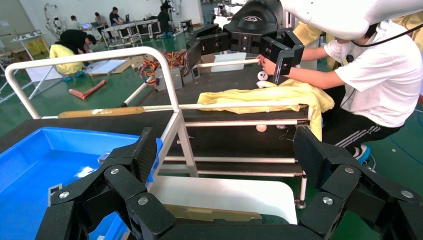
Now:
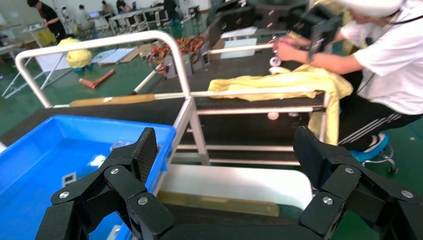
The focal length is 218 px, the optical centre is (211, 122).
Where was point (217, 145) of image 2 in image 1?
[206, 156]
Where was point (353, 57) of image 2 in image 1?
[334, 73]
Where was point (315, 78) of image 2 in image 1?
[299, 92]
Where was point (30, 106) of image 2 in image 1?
[16, 116]
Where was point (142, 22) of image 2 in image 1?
[135, 34]
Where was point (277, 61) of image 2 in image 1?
[264, 75]
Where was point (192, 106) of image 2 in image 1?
[180, 119]
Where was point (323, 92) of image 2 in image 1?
[307, 105]
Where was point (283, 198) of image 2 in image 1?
[267, 209]
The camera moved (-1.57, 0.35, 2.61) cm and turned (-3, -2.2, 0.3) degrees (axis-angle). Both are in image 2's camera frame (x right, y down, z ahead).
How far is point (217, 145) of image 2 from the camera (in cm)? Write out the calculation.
Match in image 1: (206, 156)
Lens distortion: small
With the camera's turn undone = (206, 156) rotated by (3, 2.2, -0.3) degrees = (215, 144)
Shift in x = 215 - 217 = -2 px, too small to triangulate
Estimated depth ≈ 140.3 cm
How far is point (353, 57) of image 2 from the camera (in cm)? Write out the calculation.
Match in image 1: (334, 73)
Lens distortion: small
With the camera's turn undone = (334, 73) rotated by (3, 2.2, -0.3) degrees = (347, 59)
Shift in x = 347 - 353 = -6 px, too small to triangulate
Estimated depth ≈ 107.8 cm
